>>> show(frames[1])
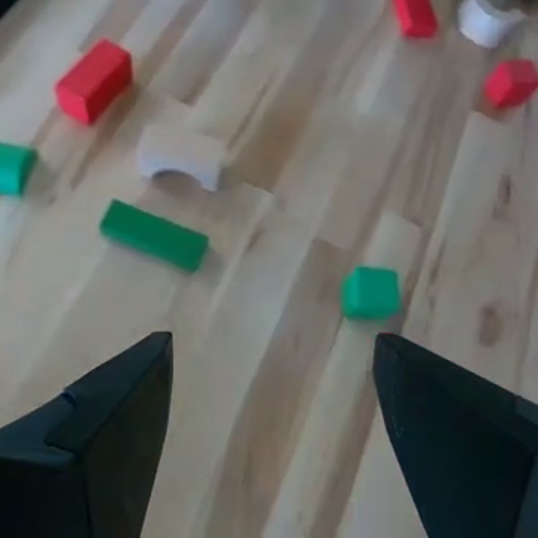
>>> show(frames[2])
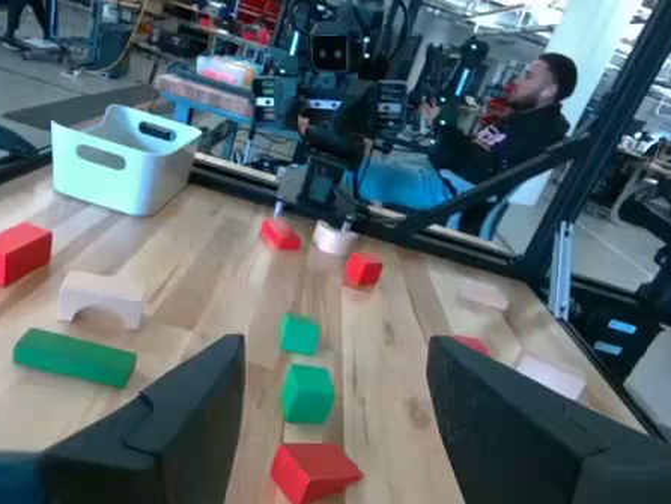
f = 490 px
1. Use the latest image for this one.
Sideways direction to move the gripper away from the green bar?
right
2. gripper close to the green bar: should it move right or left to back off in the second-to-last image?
right
